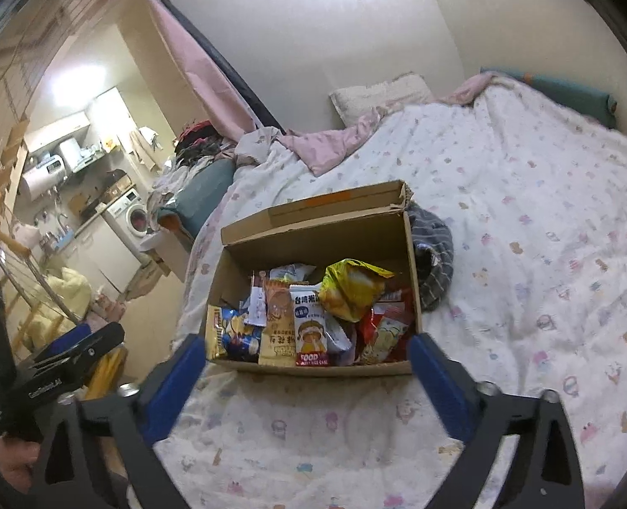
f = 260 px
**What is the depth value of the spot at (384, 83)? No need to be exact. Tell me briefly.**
In this image, the depth of the spot at (384, 83) is roughly 53 in.

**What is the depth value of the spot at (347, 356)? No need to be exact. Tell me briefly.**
In this image, the depth of the spot at (347, 356) is roughly 11 in.

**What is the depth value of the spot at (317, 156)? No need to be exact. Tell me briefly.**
In this image, the depth of the spot at (317, 156) is roughly 35 in.

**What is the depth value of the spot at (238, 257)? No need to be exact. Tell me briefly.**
In this image, the depth of the spot at (238, 257) is roughly 16 in.

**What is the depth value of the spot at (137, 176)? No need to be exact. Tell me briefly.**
In this image, the depth of the spot at (137, 176) is roughly 97 in.

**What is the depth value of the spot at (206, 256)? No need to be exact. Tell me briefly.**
In this image, the depth of the spot at (206, 256) is roughly 23 in.

